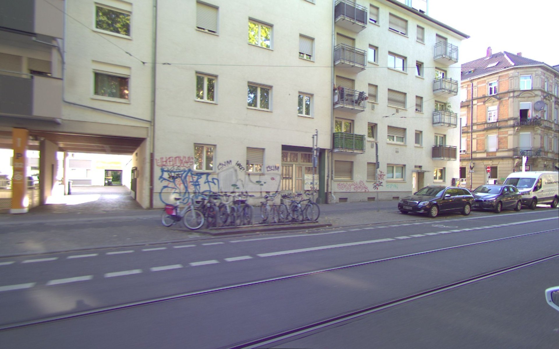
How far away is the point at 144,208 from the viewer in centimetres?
1254

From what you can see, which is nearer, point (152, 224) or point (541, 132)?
point (152, 224)

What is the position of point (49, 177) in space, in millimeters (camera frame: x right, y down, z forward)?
(-12812, 30, 15834)

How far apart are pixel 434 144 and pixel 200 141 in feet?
63.1

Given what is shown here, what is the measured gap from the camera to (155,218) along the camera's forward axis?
10.1m

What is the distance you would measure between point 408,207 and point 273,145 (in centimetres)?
774

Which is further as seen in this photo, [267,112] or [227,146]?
[267,112]

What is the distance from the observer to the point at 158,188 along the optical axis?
1330 cm

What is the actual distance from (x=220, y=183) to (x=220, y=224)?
6.00 meters

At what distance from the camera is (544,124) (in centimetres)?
3516

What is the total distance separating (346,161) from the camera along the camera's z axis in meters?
19.6

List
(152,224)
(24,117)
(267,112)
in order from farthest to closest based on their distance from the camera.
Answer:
(267,112)
(24,117)
(152,224)

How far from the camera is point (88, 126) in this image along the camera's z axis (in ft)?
39.5

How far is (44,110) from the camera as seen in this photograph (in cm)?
1016

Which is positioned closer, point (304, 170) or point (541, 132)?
point (304, 170)

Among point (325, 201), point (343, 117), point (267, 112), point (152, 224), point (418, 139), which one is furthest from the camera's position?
point (418, 139)

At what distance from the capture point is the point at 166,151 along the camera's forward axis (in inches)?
530

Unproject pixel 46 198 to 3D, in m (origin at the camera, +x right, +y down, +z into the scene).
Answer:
(-12.42, 1.10, 15.12)

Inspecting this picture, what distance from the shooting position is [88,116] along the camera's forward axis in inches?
473

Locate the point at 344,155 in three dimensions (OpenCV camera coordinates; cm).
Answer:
(423, -137, 1931)

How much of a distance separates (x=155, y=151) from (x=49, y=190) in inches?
304

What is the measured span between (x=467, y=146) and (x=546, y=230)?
35288mm

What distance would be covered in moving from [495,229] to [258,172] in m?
10.8
